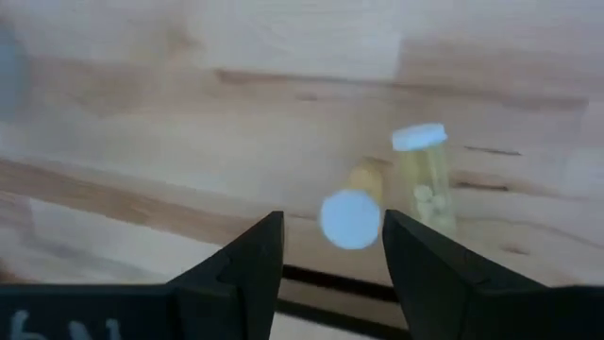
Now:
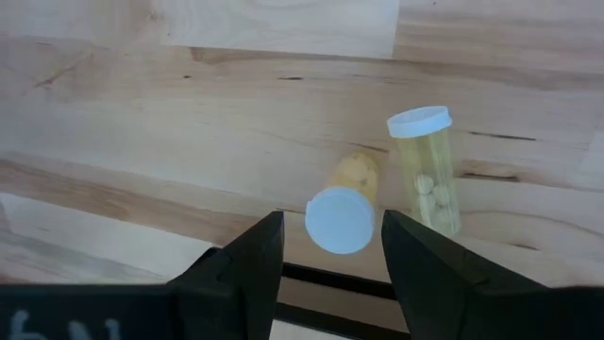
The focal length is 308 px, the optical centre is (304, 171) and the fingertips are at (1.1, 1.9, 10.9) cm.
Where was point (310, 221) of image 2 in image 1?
[323, 217]
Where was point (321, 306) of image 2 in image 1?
[328, 306]
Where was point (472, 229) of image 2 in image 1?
[466, 234]
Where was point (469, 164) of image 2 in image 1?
[463, 175]
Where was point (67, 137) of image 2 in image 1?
[97, 146]
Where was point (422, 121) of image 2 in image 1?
[421, 136]
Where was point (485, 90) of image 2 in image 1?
[477, 110]
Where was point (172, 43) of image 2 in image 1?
[204, 66]
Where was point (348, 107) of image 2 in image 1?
[357, 123]
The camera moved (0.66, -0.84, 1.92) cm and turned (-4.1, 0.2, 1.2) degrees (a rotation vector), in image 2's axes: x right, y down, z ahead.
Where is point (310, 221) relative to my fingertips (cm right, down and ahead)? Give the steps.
Same point in image 1: (323, 217)
Lens distortion: small
With the camera's turn undone = (323, 217) rotated by (4.1, -0.2, -1.2) degrees = (322, 194)
Shift in y = 194 - 221 = -27 px
Pixels from centre = 194 - 171 = 23 px
Depth = (focal length * move down - pixels from centre * move ahead) / shift = (308 * (-0.84) - 23 * 1.92) / (-27) = (-258.72 - 44.16) / (-27) = -302.88 / (-27) = 11.2 cm
Right of the camera = (x - centre x) * depth / focal length = (310 - 304) * 11.2 / 308 = 0.2 cm
Down from the camera = (y - centre y) * depth / focal length = (221 - 171) * 11.2 / 308 = 1.8 cm
From the fingertips = (right, down, depth) - fingertips = (0.2, 1.8, 11.2) - (1.1, 1.9, 10.9) = (-0.9, -0.1, 0.3) cm
Is that point where the fingertips would close? yes
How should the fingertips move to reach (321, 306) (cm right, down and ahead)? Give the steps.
Same point in image 1: (328, 306)
Lens distortion: small
With the camera's turn undone = (328, 306) rotated by (4.1, -0.2, -1.2) degrees = (329, 280)
Shift in y = 280 - 306 = -26 px
Pixels from centre = 280 - 171 = 109 px
Depth = (focal length * move down - pixels from centre * move ahead) / shift = (308 * (-0.84) - 109 * 1.92) / (-26) = (-258.72 - 209.28) / (-26) = -468 / (-26) = 18.0 cm
Right of the camera = (x - centre x) * depth / focal length = (321 - 304) * 18.0 / 308 = 1.0 cm
Down from the camera = (y - centre y) * depth / focal length = (306 - 171) * 18.0 / 308 = 7.9 cm
From the fingertips = (right, down, depth) - fingertips = (1.0, 7.9, 18.0) - (1.1, 1.9, 10.9) = (-0.1, 6.0, 7.1) cm
Is that point where the fingertips would close? no
